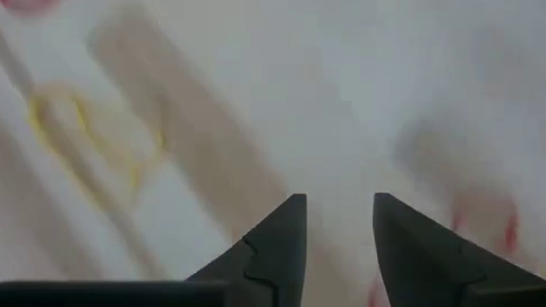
real distance the spot at <88, 215> to the spot at <222, 67>:
104 millimeters
real distance the spot at <491, 218> to the spot at <232, 15>:
171 millimeters
real distance the spot at <57, 84> to the spot at <241, 221>:
127 millimeters
the spot at <222, 67> z-depth:
200 millimeters
depth at the spot at <491, 218>:
174 millimeters
lens-to-spot at <43, 30> distance:
216 millimeters
camera depth of the spot at <241, 221>:
190 millimeters
viewer distance to the spot at <88, 215>:
200 millimeters
